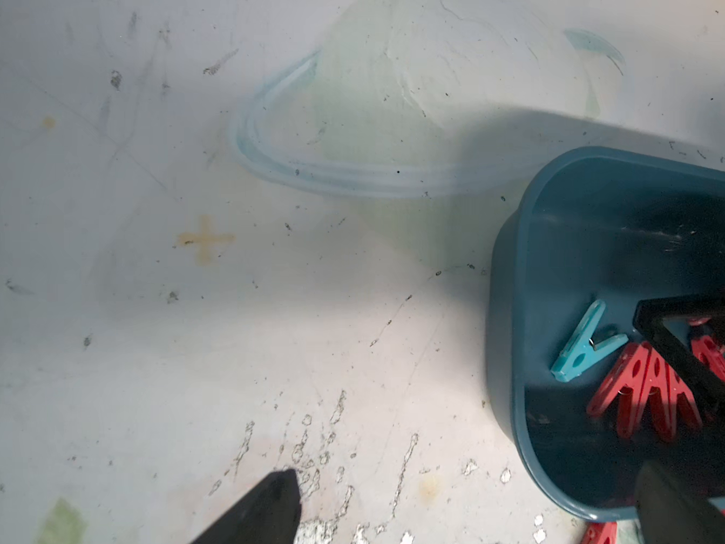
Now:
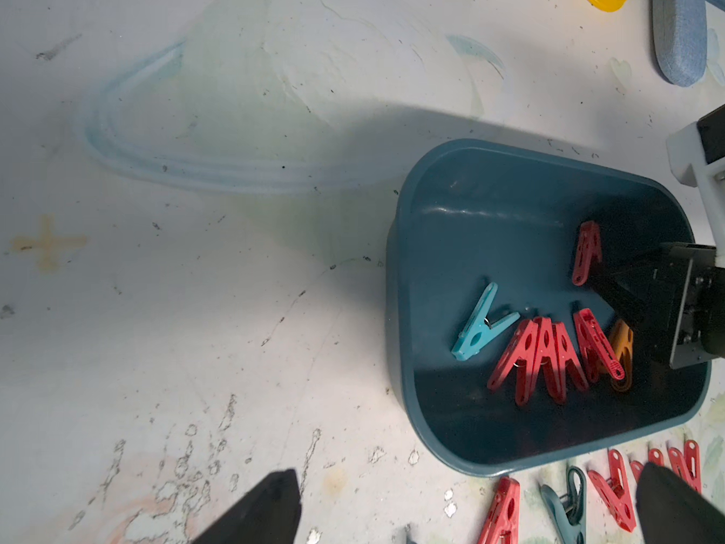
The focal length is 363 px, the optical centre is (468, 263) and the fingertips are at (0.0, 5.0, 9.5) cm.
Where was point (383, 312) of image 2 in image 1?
[483, 323]
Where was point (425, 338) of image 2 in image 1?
[525, 354]
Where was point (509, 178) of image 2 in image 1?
[631, 188]
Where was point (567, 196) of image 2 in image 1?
[693, 208]
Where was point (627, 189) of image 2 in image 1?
out of view
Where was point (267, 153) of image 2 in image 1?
[384, 158]
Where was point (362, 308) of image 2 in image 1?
[464, 317]
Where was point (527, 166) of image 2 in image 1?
[655, 175]
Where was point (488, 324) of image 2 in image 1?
[592, 345]
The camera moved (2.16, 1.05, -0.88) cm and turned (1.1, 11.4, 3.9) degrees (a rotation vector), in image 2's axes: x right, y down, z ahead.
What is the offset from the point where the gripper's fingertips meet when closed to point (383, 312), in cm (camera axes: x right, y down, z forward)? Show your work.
In image 1: (483, 323)
Lens distortion: small
Without the rotation = (483, 323) rotated by (-1.1, -11.4, -3.9) degrees = (415, 332)
Parallax in x = 415 − 383 = 32 px
Pixels from centre = 415 − 468 = -53 px
Depth = (focal length × move right − pixels from centre × move ahead) ÷ parallax = (363 × 2.16 − (-53) × (-0.88)) ÷ 32 = (784.08 − 46.64) ÷ 32 = 737.44 ÷ 32 = 23.0 cm
Right of the camera ≈ -5.4 cm
Down from the camera ≈ 2.9 cm
From the fingertips = (right, down, depth) − fingertips = (-5.4, 2.9, 23.0) − (0.0, 5.0, 9.5) = (-5.4, -2.1, 13.5) cm
Between the fingers? no
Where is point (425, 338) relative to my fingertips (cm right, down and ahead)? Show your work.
In image 1: (525, 354)
Lens distortion: small
Without the rotation = (525, 354) rotated by (-1.1, -11.4, -3.9) degrees = (459, 359)
Parallax in x = 459 − 425 = 34 px
Pixels from centre = 459 − 468 = -9 px
Depth = (focal length × move right − pixels from centre × move ahead) ÷ parallax = (363 × 2.16 − (-9) × (-0.88)) ÷ 34 = (784.08 − 7.92) ÷ 34 = 776.16 ÷ 34 = 22.8 cm
Right of the camera ≈ -2.7 cm
Down from the camera ≈ 4.4 cm
From the fingertips = (right, down, depth) − fingertips = (-2.7, 4.4, 22.8) − (0.0, 5.0, 9.5) = (-2.7, -0.6, 13.3) cm
Between the fingers? no
